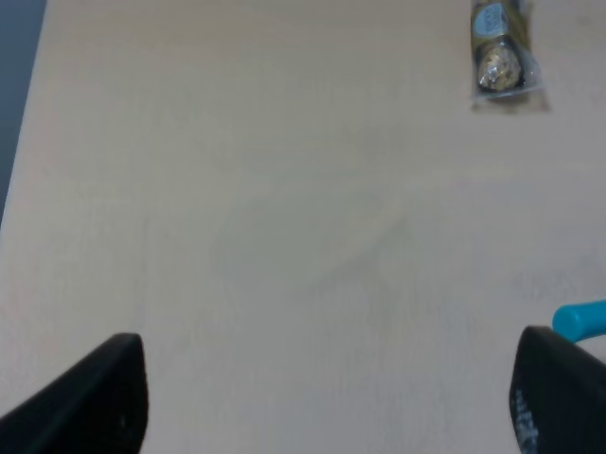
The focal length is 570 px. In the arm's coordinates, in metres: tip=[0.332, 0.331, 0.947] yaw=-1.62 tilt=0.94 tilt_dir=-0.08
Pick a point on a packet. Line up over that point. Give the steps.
Packet: at (506, 68)
Spot straight below the gripper: below the image
Error right in the image ≈ 0.164 m
Error up in the image ≈ 0.306 m
Image right, in the arm's axes = (cos(yaw), sin(yaw)) = (cos(-1.62), sin(-1.62)) = (-0.049, -0.999)
Image up, in the arm's axes = (-sin(yaw), cos(yaw)) = (0.999, -0.049)
Move = error right × image right + error up × image up = 0.164 × (-0.049, -0.999) + 0.306 × (0.999, -0.049) = (0.298, -0.179) m
New position = tip + move = (0.332, 0.331) + (0.298, -0.179) = (0.630, 0.152) m
Distance to move = √(0.298² + (-0.179)²) = 0.348 m
Lined up before the move (within 0.02 m)? 0.348 ≥ 0.02, so no
